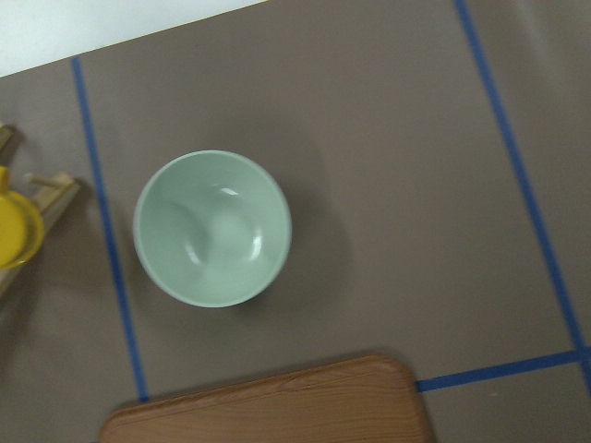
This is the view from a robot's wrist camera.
**Question:** Along the viewing direction, how far away is the surface at (x=404, y=29)? Reply in plain English.
**Answer:** The surface at (x=404, y=29) is at a depth of 43.1 centimetres.

**Question:** Is the gap between the camera and the surface at (x=359, y=232) smaller than 60 centimetres?
**Answer:** Yes.

**Question:** Compute the depth of the surface at (x=219, y=233) in camera coordinates. Reply in plain English.
**Answer:** The distance between the camera and the surface at (x=219, y=233) comes out to 42.7 centimetres.

**Question:** Estimate depth: the surface at (x=250, y=348). Reply in plain English.
**Answer:** Looking through the camera, the surface at (x=250, y=348) is about 42.6 centimetres away.

**Question:** In this photo, does the surface at (x=452, y=195) lie less than 25 centimetres from the point the shot was taken from?
**Answer:** No.

**Question:** Looking at this photo, what's the depth of the surface at (x=80, y=121)? Reply in plain English.
**Answer:** In this image, the depth of the surface at (x=80, y=121) is roughly 47.0 centimetres.

**Question:** Estimate how far from the lens the surface at (x=46, y=410) is. Reply in plain English.
**Answer:** The surface at (x=46, y=410) is at a depth of 44.8 centimetres.

